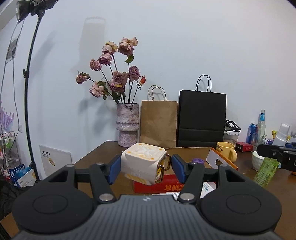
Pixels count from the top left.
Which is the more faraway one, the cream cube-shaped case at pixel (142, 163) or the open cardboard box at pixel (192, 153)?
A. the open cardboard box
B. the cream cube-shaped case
A

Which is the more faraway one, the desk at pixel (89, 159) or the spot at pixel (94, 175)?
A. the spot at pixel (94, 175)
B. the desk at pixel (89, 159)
B

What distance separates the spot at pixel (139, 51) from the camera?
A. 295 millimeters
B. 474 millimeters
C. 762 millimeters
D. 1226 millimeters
C

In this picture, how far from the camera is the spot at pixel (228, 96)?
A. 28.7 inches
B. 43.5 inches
A

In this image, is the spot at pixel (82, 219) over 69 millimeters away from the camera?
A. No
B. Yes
A

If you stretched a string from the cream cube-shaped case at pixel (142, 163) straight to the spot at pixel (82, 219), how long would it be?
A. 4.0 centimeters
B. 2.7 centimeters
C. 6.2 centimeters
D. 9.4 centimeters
D

